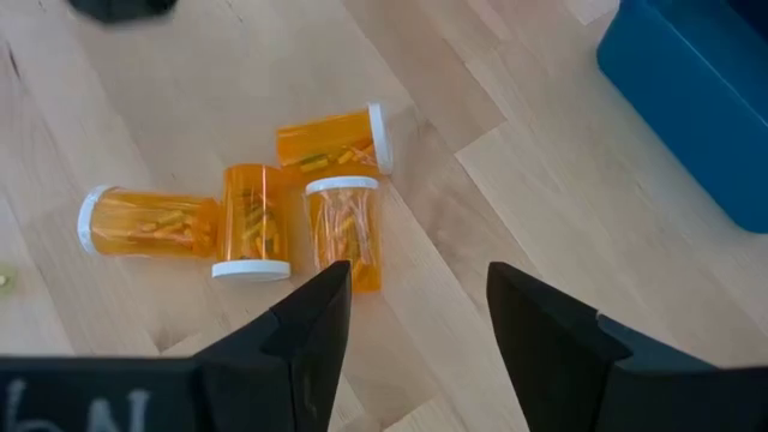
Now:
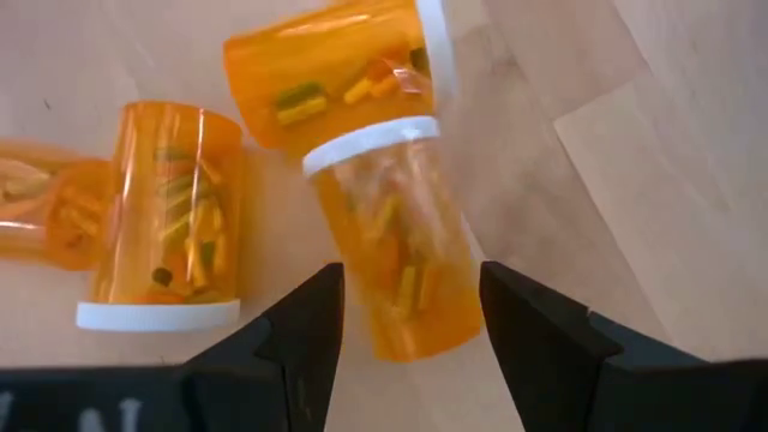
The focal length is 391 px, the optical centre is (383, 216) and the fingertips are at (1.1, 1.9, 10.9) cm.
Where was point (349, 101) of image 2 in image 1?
[340, 162]
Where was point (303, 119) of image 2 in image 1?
[313, 170]
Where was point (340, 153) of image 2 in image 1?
[324, 186]
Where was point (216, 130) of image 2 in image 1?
[271, 177]
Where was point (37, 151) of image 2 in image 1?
[176, 198]
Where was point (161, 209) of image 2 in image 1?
[243, 222]
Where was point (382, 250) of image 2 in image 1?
[346, 235]
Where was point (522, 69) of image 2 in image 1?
[435, 126]
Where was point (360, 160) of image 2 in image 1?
[334, 191]
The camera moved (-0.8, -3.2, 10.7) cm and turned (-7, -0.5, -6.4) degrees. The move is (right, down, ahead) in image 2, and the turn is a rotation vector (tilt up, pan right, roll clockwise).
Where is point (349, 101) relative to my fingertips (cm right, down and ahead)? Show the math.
In image 1: (340, 162)
Lens distortion: small
Without the rotation = (340, 162) rotated by (7, 0.5, 6.4) degrees = (352, 108)
Shift in y = 108 - 101 = 7 px, too small to triangulate
Depth by eye: about 12.0 cm
Right of the camera = (x - centre x) * depth / focal length = (349 - 383) * 12.0 / 391 = -1.0 cm
Down from the camera = (y - centre y) * depth / focal length = (101 - 216) * 12.0 / 391 = -3.5 cm
Offset = (right, down, depth) - fingertips = (-1.0, -3.5, 12.0) - (1.1, 1.9, 10.9) = (-2.1, -5.4, 1.1) cm
Between the fingers? no
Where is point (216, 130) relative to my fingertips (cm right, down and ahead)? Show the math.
In image 1: (271, 177)
Lens distortion: small
Without the rotation = (271, 177) rotated by (7, 0.5, 6.4) degrees = (280, 116)
Shift in x = 280 - 216 = 64 px
Pixels from centre = 280 - 383 = -103 px
Depth = (focal length * move right - pixels from centre * move ahead) / shift = (391 * (-0.8) - (-103) * 10.7) / 64 = (-312.8 - (-1102.1)) / 64 = 789.3 / 64 = 12.3 cm
Right of the camera = (x - centre x) * depth / focal length = (216 - 383) * 12.3 / 391 = -5.3 cm
Down from the camera = (y - centre y) * depth / focal length = (130 - 216) * 12.3 / 391 = -2.7 cm
Offset = (right, down, depth) - fingertips = (-5.3, -2.7, 12.3) - (1.1, 1.9, 10.9) = (-6.4, -4.6, 1.4) cm
Between the fingers? no
